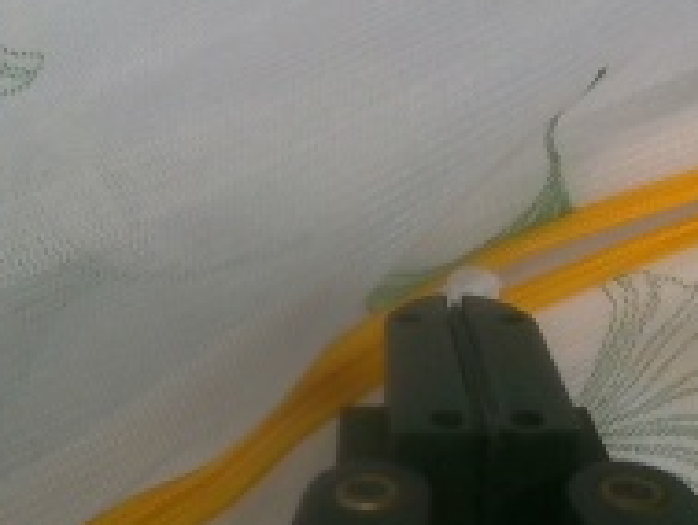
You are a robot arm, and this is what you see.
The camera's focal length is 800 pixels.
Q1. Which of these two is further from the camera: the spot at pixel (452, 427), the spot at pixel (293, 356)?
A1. The spot at pixel (293, 356)

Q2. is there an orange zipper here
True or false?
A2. True

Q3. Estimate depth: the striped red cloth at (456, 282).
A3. Not in this picture

